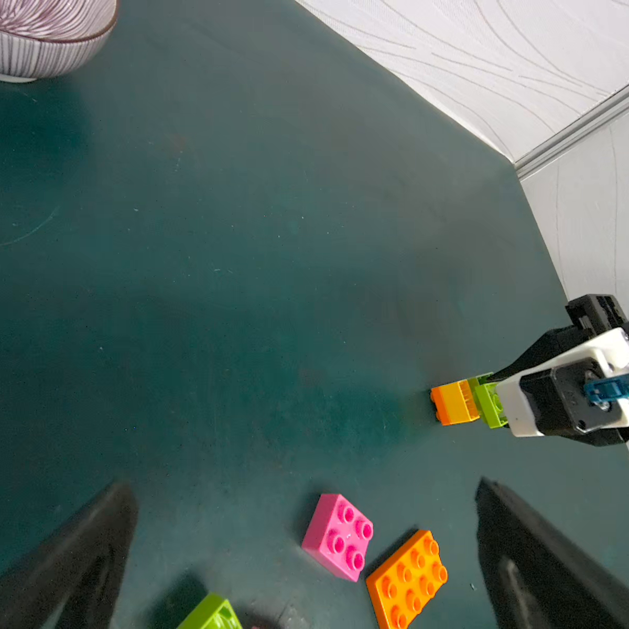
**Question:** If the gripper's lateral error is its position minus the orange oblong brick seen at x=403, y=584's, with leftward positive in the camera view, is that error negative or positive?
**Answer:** Positive.

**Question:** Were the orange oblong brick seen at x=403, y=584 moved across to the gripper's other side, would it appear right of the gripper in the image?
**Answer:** No.

